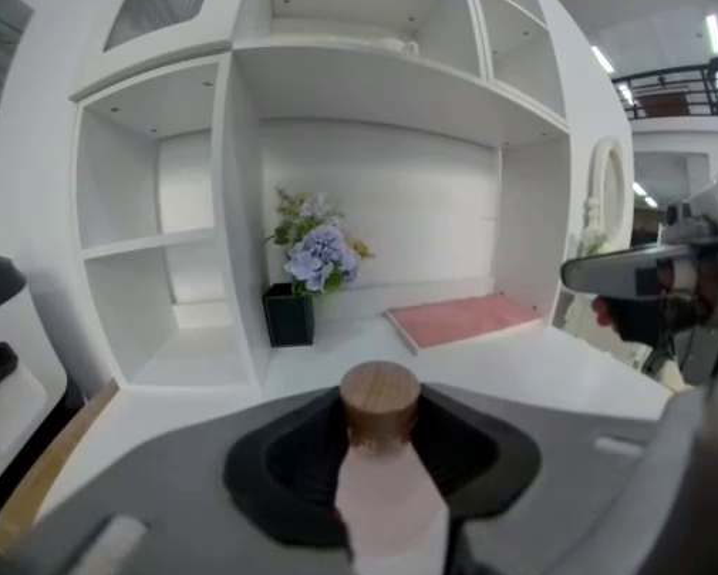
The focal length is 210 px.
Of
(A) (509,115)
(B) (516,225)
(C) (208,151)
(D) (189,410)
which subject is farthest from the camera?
(B) (516,225)

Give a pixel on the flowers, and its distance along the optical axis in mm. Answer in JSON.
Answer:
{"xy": [314, 251], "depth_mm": 315}

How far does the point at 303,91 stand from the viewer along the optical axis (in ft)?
0.98

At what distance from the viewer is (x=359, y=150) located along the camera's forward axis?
1.512 ft

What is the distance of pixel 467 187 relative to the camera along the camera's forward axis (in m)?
0.55

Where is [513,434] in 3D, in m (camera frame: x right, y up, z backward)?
(0.046, -0.045, -0.049)

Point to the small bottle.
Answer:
(383, 490)

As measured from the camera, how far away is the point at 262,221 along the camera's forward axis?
0.43 m

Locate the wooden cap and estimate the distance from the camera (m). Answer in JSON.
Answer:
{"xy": [377, 403], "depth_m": 0.091}

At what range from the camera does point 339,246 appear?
0.34 meters

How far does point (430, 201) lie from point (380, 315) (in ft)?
1.12

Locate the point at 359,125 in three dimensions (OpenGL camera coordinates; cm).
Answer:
(-0.3, 38.9, -44.1)

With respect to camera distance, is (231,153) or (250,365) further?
(250,365)

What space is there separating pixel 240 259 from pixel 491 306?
2.095ft

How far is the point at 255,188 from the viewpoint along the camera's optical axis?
0.37m

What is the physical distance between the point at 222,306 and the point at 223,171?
36.1 centimetres

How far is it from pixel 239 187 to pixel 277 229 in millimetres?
133

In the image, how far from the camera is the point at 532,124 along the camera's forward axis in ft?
1.08

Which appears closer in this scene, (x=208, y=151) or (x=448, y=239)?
(x=208, y=151)

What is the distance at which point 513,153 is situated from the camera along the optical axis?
0.48 metres
